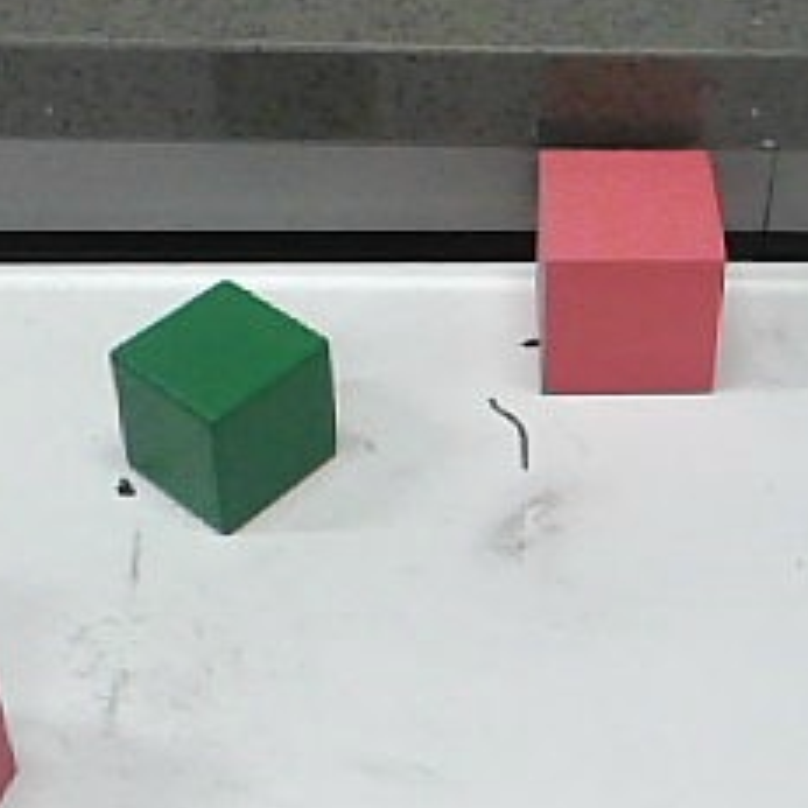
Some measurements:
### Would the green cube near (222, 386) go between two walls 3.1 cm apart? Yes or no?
No.

